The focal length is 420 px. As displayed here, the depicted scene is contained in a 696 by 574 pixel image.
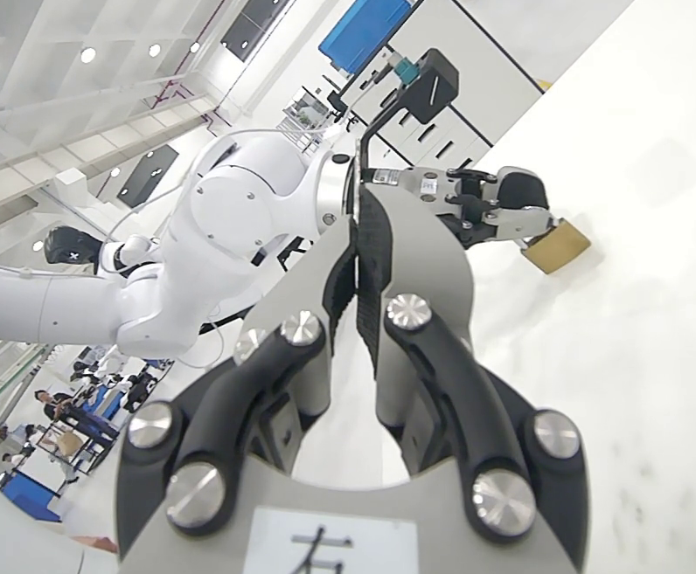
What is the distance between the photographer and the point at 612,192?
34.2 centimetres

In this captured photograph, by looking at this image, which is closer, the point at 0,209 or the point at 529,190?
the point at 529,190

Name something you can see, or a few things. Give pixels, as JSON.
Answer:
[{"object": "white label", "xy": [328, 562]}]

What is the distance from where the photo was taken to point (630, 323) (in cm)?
26.9

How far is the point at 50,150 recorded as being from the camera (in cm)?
479.8

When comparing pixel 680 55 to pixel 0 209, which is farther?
pixel 0 209

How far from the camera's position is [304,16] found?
5.280 m

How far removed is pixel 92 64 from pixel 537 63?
16.278 feet

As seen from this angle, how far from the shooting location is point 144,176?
5.664 meters

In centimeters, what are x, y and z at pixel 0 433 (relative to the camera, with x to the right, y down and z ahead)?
(-403.0, 175.2, 480.0)

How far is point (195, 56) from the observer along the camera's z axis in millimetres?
5590

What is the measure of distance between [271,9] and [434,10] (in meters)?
4.632

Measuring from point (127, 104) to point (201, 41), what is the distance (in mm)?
1444

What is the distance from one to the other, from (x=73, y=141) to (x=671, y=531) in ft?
21.451

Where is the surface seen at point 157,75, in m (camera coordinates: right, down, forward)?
(-2.792, -3.111, 5.583)

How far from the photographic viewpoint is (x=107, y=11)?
13.515 feet

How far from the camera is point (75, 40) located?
13.375 ft

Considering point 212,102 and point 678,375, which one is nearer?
point 678,375
